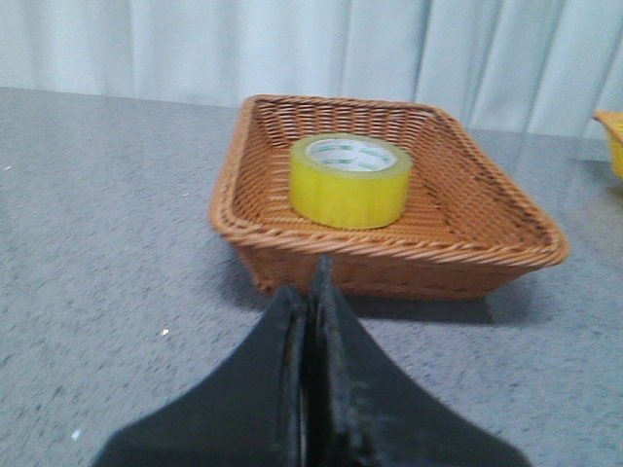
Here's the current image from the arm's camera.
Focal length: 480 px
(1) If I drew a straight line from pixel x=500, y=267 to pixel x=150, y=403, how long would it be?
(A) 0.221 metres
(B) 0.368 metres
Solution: A
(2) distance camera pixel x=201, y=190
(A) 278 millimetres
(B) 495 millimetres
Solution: B
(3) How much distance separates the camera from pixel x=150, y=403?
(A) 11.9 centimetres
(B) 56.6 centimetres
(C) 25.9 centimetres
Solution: C
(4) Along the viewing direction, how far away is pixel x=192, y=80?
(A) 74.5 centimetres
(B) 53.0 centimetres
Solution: A
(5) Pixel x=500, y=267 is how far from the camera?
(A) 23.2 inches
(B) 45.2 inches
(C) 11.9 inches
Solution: C
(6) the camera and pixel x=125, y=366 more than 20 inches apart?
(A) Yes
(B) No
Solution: B
